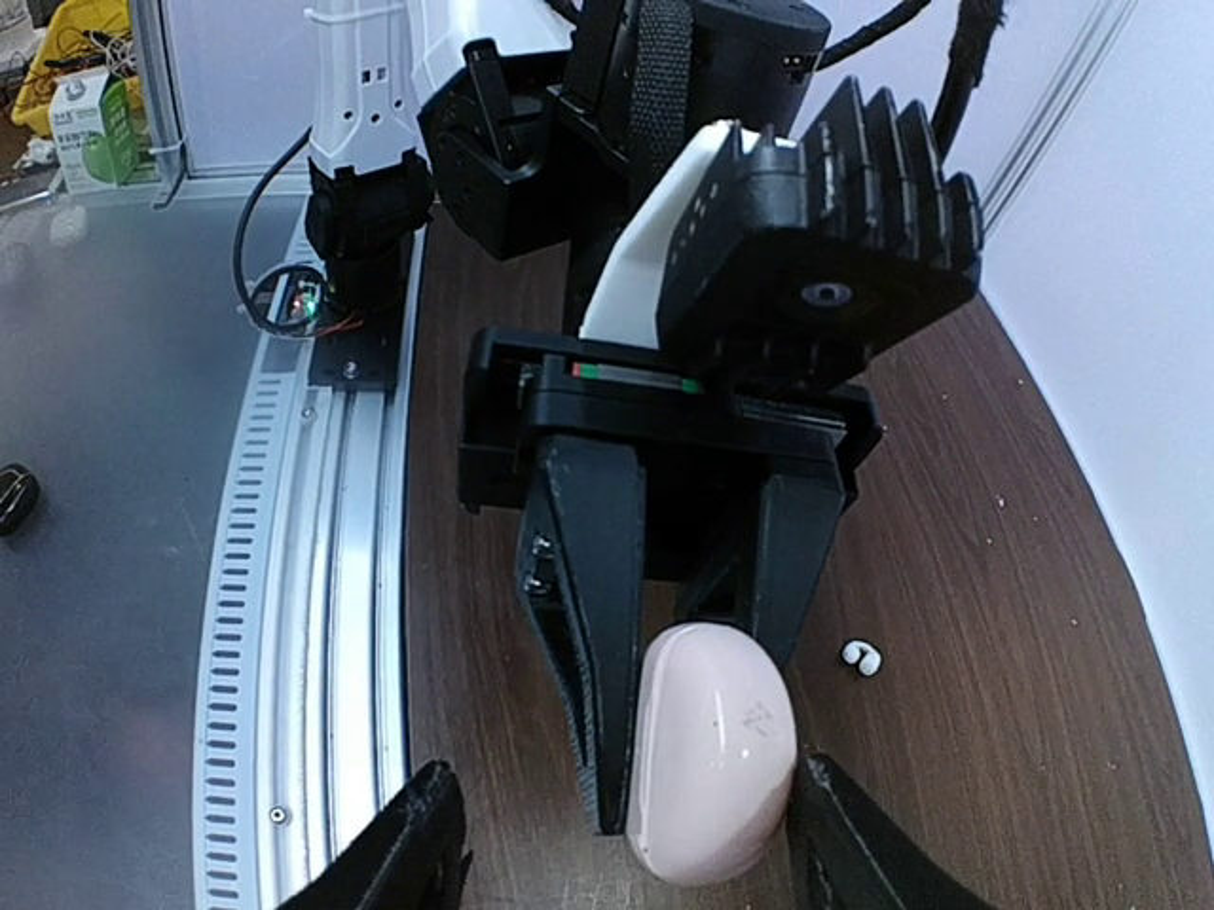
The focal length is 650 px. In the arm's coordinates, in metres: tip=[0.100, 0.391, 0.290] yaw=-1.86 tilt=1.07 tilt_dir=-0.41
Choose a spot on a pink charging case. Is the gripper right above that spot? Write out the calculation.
Pink charging case: pixel (712, 759)
Going straight down, the gripper lands at: (604, 806)
Gap right in the picture ≈ 0.014 m
Gap up in the picture ≈ 0.005 m
Picture right, in the arm's axes = (cos(yaw), sin(yaw)) = (cos(-1.86), sin(-1.86)) = (-0.285, -0.958)
Picture up, in the arm's axes = (-sin(yaw), cos(yaw)) = (0.958, -0.285)
Move = gap right * picture right + gap up * picture up = 0.014 * (-0.285, -0.958) + 0.005 * (0.958, -0.285) = (0.001, -0.015) m
Target = tip + move = (0.100, 0.391) + (0.001, -0.015) = (0.101, 0.376) m
Distance to move = sqrt(0.001^2 + (-0.015)^2) = 0.015 m
Lined up (within 0.02 m)? 0.015 < 0.02, so yes
